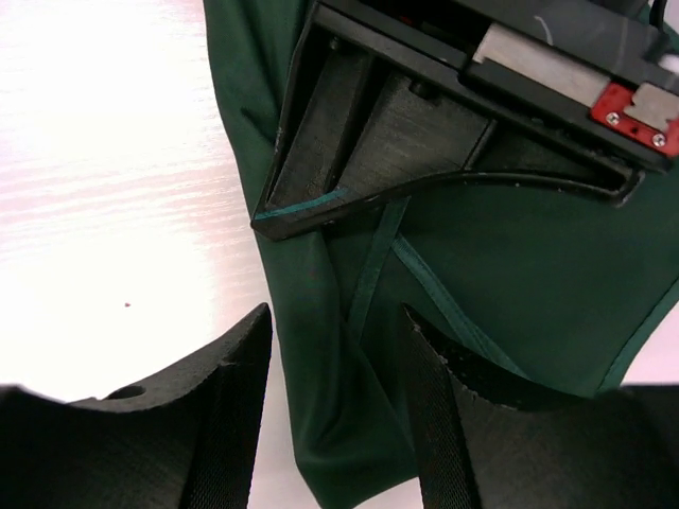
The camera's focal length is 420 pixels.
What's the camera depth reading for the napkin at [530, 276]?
20.6 cm
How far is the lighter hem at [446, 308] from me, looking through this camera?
20.0 cm
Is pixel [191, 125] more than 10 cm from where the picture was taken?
Yes
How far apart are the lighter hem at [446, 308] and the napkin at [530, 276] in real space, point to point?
4.7 cm
